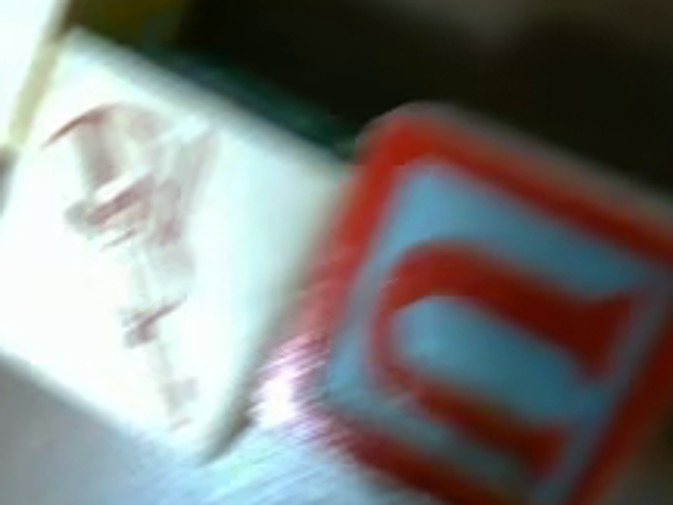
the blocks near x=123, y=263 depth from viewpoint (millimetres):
90
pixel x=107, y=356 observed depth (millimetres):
92
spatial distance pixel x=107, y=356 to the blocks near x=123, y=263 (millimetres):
9
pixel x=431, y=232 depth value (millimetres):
84
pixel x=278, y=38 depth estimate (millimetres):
114
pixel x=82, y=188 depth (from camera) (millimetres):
90
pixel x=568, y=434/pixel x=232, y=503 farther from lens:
pixel x=232, y=503
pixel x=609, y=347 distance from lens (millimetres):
82
